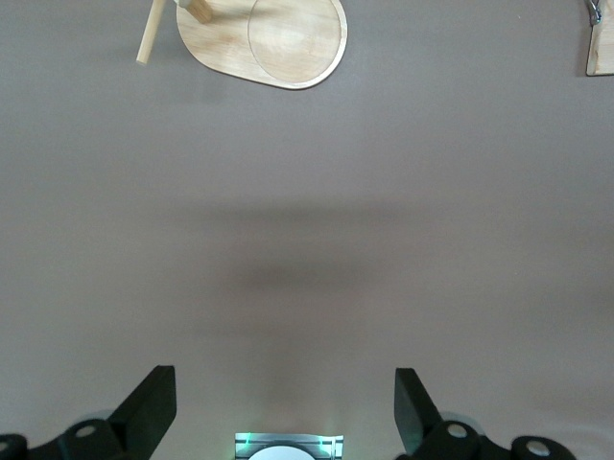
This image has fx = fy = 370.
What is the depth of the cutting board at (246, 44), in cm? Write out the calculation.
Real size ≈ 20.7 cm
Endpoints: (185, 44), (345, 44)
Apparent size = 345 − 185 = 160 px
Depth = focal length × real size ÷ apparent size = 370 × 20.7 ÷ 160 = 47.9 cm
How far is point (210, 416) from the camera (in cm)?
65.8
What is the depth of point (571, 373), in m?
0.635
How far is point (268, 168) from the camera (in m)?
0.531
